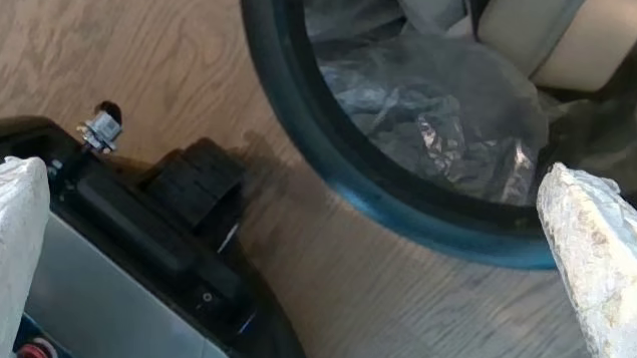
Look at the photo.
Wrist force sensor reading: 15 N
(1) If you measured straight from point (446, 2) to the trash bag at (430, 112) with a ruler, what would you get (inches)? Format: JSON
Solution: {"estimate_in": 6.1}
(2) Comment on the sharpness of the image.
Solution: Somewhat soft and low-resolution
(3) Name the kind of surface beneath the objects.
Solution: They are on a brown surface with a wood-grain look.
(4) What's the depth to point (274, 194) (inches)? Format: JSON
Solution: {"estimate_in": 24.5}
(5) how far away is point (436, 257) from the camera in this shot
Use inches. Format: JSON
Solution: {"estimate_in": 23.4}
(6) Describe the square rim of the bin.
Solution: The bin's rim is curved and rounded, not square.
(7) Seen from the camera, which is farther off, point (304, 263) or the trash bag at (430, 112)? Format: JSON
Solution: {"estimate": "point (304, 263)"}
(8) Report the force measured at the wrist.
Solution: 15 N
